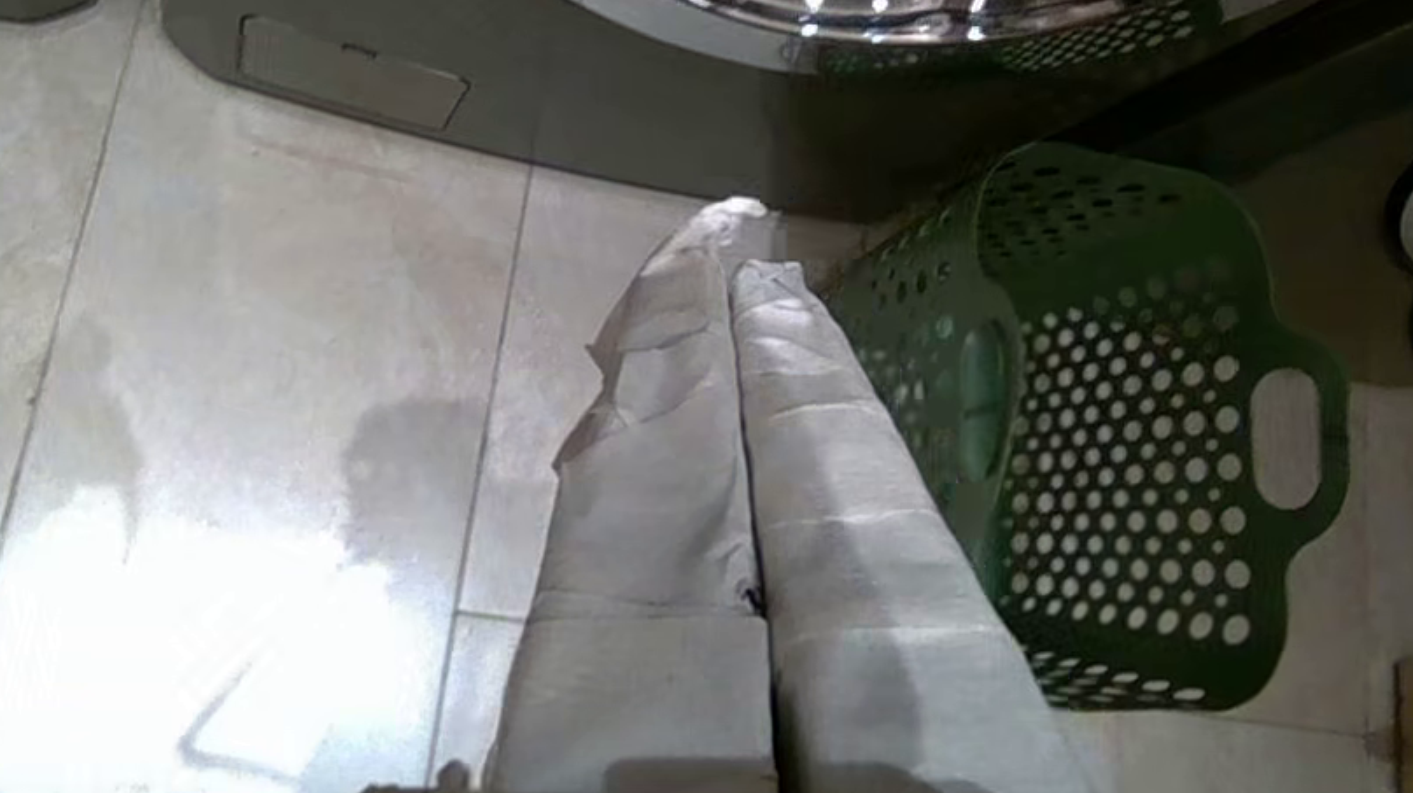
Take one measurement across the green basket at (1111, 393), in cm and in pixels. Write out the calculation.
Real span ~ 40.9 cm
Opposite edges: (984, 178), (1274, 667)
Span in the image = sqrt((1274 - 984)**2 + (667 - 178)**2) = 569 px
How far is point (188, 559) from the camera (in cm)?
86.5
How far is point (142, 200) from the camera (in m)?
0.907
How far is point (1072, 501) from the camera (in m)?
1.002
